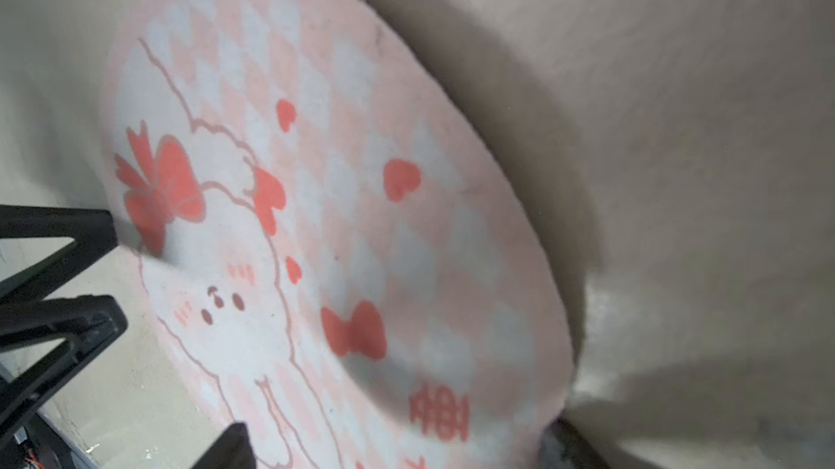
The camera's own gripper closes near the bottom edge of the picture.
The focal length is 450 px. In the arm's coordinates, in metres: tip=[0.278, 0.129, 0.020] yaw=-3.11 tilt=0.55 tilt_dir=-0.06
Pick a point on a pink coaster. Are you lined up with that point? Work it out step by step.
Pink coaster: pixel (343, 266)
Where the gripper would land: (429, 413)
Error right in the picture ≈ -0.023 m
Error up in the picture ≈ 0.030 m
Picture right, in the arm's axes = (cos(yaw), sin(yaw)) = (cos(-3.11), sin(-3.11)) = (-1.000, -0.032)
Picture up, in the arm's axes = (-sin(yaw), cos(yaw)) = (0.032, -1.000)
Move = error right × picture right + error up × picture up = -0.023 × (-1.000, -0.032) + 0.030 × (0.032, -1.000) = (0.024, -0.029) m
New position = tip + move = (0.278, 0.129) + (0.024, -0.029) = (0.302, 0.100) m
Length of the move = √(0.024² + (-0.029)²) = 0.038 m
Lined up (within 0.02 m)? 0.038 ≥ 0.02, so no
